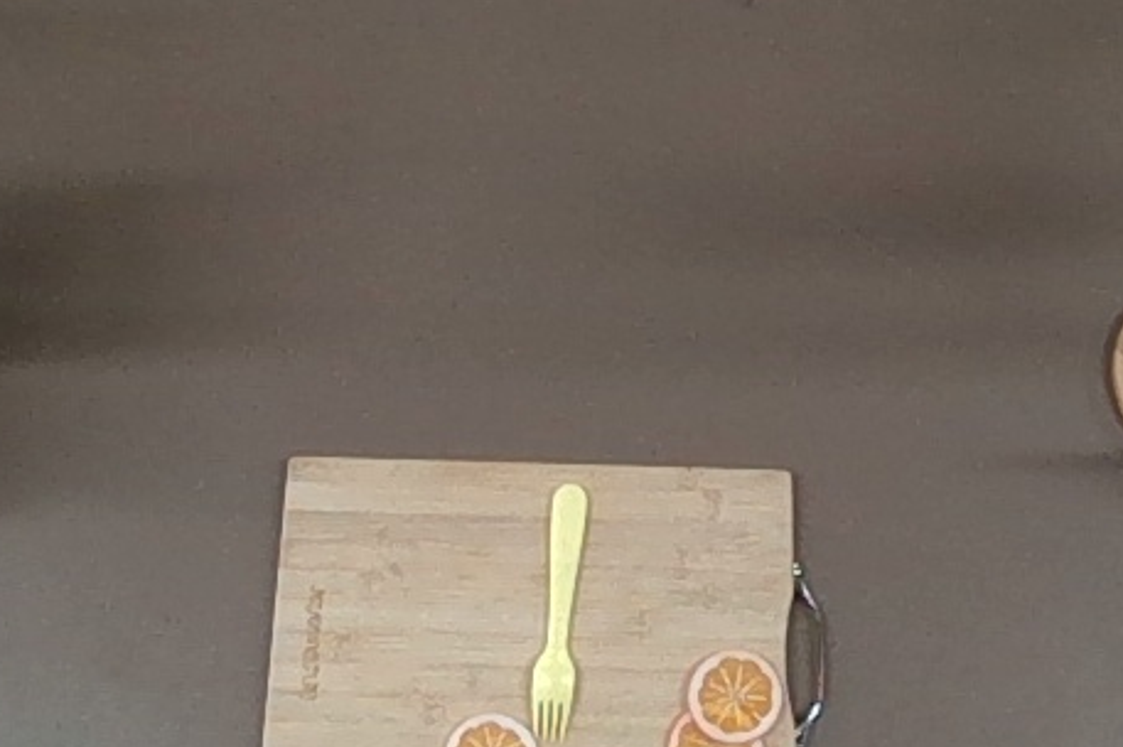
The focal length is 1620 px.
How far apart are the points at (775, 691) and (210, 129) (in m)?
0.55
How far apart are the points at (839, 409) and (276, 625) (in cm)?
39.4
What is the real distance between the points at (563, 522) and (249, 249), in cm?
29.4
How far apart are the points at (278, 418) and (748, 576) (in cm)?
32.7
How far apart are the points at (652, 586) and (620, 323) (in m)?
0.18
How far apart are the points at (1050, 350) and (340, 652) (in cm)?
51.0
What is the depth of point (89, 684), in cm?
103.2
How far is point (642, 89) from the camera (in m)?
1.17
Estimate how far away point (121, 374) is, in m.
1.10
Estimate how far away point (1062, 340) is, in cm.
109.7
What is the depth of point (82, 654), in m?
1.04
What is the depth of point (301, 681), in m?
1.01
